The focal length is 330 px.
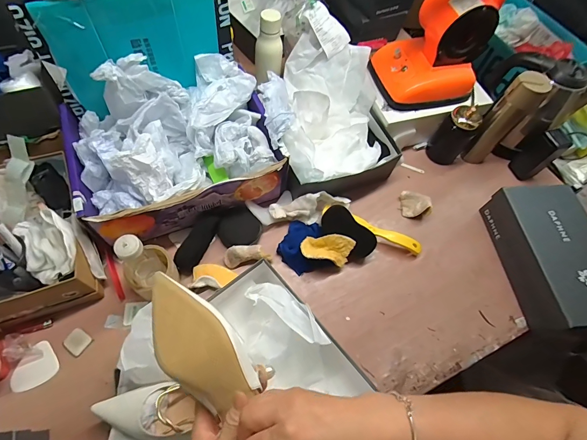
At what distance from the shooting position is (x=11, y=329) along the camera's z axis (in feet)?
1.923

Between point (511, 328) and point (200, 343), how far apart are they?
2.103 feet

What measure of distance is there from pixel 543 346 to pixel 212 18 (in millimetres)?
1189

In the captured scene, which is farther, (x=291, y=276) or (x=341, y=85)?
(x=341, y=85)

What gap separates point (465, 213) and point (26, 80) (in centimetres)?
98.8

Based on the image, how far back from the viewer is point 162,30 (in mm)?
616

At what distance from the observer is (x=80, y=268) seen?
0.579 m

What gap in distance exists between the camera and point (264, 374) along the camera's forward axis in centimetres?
36.3

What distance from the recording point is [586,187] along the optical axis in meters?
0.860

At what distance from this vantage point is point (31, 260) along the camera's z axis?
1.889 feet

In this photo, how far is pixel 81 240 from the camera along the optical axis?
589mm

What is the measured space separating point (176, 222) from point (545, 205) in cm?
78.4

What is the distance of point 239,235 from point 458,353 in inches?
19.30

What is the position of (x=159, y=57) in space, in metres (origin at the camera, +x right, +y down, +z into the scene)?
(-0.271, -0.325, 0.653)

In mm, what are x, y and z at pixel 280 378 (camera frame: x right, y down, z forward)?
(-23, 257, 534)

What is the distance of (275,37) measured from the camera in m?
0.768

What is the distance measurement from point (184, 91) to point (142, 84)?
3.46 inches

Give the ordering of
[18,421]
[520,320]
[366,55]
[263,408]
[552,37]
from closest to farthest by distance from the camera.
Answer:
1. [263,408]
2. [18,421]
3. [520,320]
4. [366,55]
5. [552,37]

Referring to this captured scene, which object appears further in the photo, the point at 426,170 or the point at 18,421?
the point at 426,170

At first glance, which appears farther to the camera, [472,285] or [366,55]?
[366,55]

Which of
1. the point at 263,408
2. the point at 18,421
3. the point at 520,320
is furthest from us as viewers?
the point at 520,320

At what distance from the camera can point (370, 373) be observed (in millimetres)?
622

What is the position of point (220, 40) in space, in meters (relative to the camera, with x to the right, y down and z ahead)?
(-0.155, -0.375, 0.686)
